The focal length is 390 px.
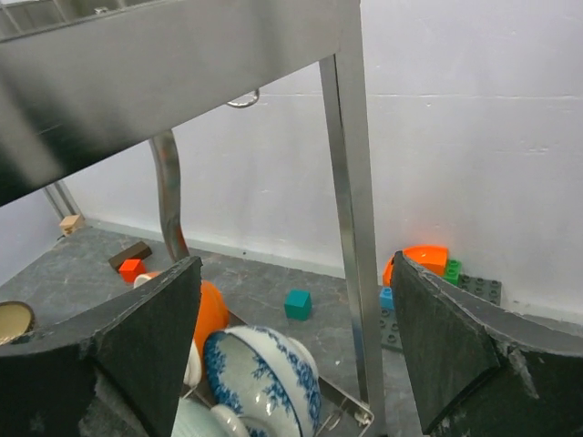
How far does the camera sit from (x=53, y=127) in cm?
10.7

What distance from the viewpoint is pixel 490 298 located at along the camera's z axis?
0.445 metres

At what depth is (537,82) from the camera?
33.3cm

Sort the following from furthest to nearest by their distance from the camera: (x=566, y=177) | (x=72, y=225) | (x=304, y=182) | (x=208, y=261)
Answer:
(x=72, y=225)
(x=208, y=261)
(x=304, y=182)
(x=566, y=177)

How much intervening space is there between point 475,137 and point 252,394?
0.311 metres

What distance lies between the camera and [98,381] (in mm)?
73

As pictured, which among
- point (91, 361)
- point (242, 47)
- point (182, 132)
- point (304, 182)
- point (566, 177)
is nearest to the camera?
point (91, 361)

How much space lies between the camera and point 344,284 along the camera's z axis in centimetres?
51.6

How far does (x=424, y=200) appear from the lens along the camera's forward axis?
1.475 feet

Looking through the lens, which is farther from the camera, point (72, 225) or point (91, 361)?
point (72, 225)

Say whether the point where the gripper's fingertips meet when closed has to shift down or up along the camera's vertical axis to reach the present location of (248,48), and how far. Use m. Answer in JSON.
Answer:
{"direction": "up", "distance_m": 0.075}

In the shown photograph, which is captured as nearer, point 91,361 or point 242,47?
point 91,361

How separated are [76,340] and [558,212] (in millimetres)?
442

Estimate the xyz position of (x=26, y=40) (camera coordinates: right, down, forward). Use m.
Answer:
(-0.066, -0.044, 0.098)

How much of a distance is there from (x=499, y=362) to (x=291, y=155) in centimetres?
44.1

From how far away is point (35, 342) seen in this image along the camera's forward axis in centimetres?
7.0

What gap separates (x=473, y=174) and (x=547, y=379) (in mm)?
390

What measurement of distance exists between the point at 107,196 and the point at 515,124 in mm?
645

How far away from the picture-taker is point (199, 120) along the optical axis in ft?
1.720

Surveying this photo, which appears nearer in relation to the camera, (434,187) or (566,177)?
(566,177)

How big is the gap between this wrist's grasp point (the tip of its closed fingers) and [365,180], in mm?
69

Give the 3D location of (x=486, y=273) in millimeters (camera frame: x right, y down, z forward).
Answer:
(234, 66, 465)

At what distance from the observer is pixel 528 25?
31.4cm

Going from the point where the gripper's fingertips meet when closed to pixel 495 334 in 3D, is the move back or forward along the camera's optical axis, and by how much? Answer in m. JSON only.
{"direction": "back", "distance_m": 0.075}

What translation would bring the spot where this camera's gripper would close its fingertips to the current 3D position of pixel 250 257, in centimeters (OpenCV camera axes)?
(-6.4, 4.1, 44.8)

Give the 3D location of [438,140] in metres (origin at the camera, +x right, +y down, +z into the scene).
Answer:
(0.152, -0.080, 0.403)

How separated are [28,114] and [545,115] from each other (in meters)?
0.387
